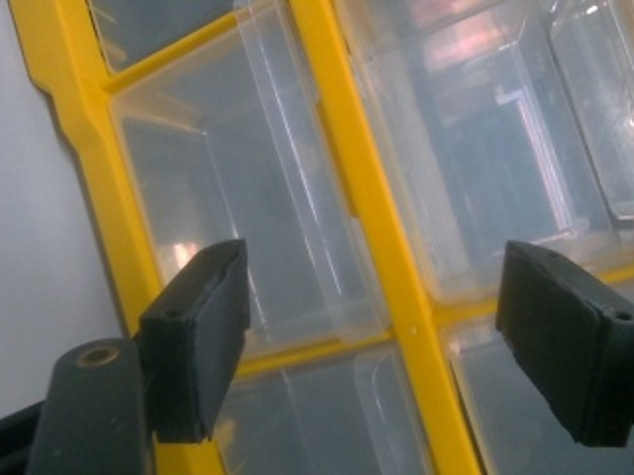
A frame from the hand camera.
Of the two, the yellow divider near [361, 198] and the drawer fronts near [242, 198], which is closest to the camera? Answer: yellow divider
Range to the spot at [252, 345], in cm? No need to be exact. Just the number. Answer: 16
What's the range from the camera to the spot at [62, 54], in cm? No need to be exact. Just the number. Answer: 17
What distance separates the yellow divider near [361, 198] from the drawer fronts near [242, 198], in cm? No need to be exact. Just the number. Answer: 5
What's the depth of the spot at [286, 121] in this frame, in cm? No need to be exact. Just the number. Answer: 14
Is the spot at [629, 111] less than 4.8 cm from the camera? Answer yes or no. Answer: No.
